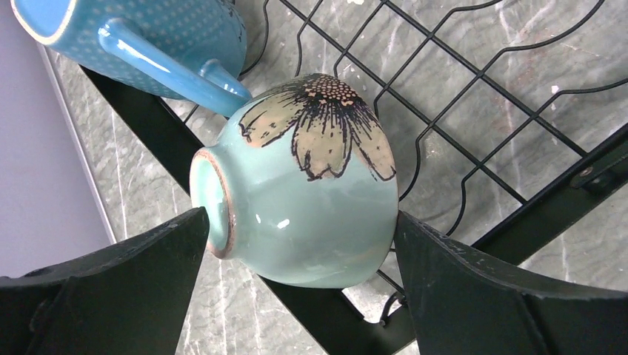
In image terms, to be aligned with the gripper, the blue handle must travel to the right.
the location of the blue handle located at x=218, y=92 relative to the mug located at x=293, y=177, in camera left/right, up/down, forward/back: 0.04 m to the left, 0.05 m up and 0.05 m forward
